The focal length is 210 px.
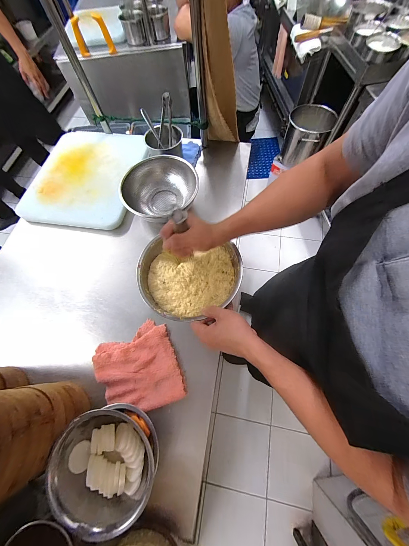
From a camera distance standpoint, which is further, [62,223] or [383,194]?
[62,223]

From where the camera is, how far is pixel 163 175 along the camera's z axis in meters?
0.62

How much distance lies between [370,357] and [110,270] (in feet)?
1.88

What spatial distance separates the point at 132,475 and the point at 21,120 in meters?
2.00

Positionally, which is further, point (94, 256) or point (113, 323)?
point (94, 256)

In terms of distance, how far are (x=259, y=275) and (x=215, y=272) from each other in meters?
1.03

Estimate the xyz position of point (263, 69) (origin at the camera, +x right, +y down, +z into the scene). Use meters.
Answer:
(0.519, -1.797, 1.816)

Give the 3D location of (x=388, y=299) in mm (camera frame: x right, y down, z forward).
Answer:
(172, 25, 191)

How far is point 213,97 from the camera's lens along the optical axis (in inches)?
23.78

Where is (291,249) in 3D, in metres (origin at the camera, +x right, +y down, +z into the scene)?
(0.603, -0.160, 1.415)

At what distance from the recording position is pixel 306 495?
1.01 metres

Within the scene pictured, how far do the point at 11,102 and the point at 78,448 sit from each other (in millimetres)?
1889

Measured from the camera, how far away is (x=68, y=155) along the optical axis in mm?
703

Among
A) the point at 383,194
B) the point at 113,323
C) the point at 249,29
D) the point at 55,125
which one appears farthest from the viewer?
the point at 55,125

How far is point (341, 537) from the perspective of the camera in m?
0.79

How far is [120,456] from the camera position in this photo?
375 millimetres

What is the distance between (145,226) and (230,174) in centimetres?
35.8

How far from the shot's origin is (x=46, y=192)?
0.66m

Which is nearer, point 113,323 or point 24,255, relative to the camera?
point 113,323

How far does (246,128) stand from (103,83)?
904mm

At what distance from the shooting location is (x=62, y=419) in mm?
356

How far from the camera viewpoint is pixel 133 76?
42.87 inches

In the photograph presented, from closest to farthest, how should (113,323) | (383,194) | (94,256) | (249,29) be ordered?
(383,194), (113,323), (94,256), (249,29)
